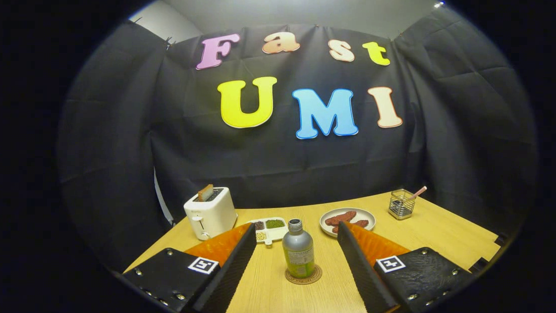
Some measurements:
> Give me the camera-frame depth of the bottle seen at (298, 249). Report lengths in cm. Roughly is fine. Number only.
24
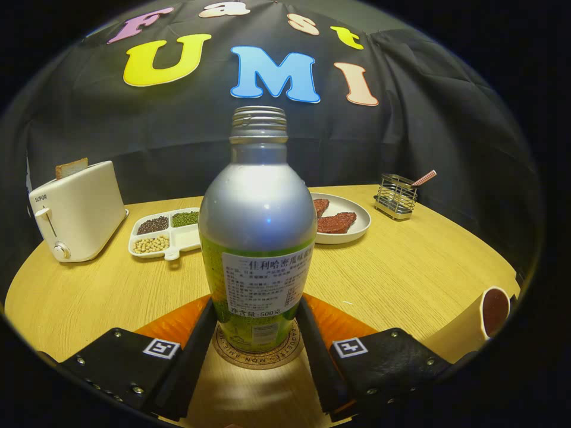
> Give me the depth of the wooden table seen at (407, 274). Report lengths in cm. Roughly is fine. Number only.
23
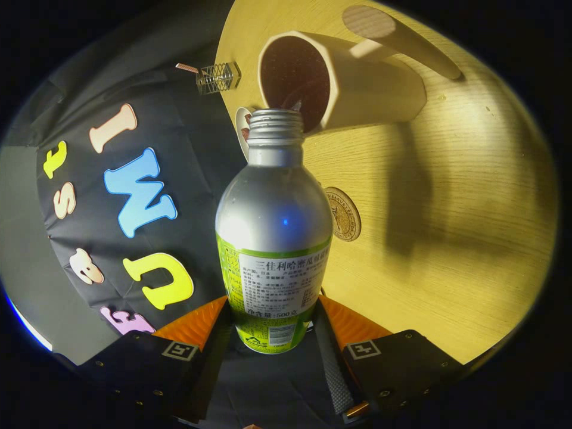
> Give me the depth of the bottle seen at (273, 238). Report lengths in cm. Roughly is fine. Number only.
8
